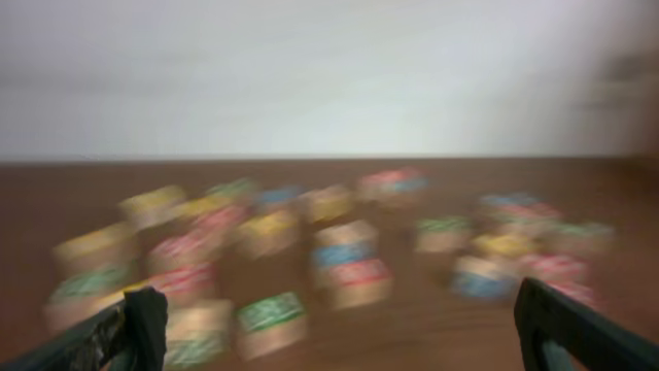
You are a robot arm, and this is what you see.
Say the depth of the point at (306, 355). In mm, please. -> About 285 millimetres
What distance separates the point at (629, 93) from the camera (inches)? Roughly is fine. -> About 34 inches
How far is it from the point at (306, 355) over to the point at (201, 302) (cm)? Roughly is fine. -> About 11 centimetres
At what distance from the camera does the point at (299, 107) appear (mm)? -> About 608 millimetres
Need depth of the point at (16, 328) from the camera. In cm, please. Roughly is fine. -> About 27 centimetres
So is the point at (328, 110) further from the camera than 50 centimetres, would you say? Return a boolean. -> True
